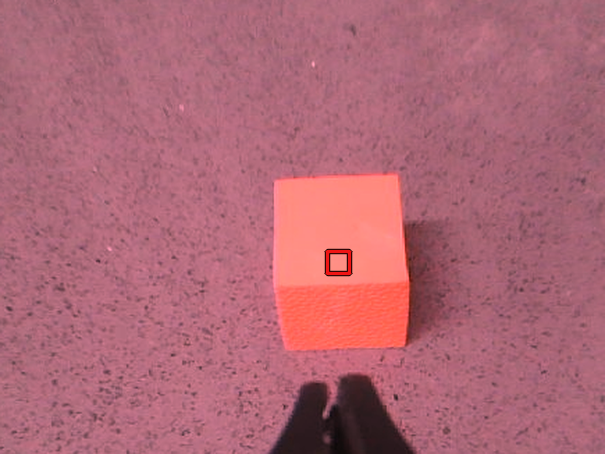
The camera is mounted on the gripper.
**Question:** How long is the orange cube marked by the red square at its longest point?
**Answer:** 8.3cm

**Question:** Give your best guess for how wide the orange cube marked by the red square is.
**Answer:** 5.8cm

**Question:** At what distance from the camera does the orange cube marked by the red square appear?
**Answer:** 29.8cm

